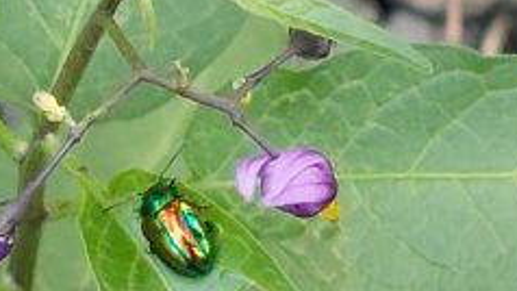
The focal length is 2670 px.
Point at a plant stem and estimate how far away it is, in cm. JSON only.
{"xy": [198, 92], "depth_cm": 25.3}
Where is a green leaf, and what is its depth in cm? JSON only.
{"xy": [307, 14], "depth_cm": 23.8}
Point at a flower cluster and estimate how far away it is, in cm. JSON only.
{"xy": [289, 181], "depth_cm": 25.4}
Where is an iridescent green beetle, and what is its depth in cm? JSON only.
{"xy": [177, 231], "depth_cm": 25.6}
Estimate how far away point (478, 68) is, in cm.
27.0
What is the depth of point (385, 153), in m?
0.272
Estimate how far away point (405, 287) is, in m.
0.273
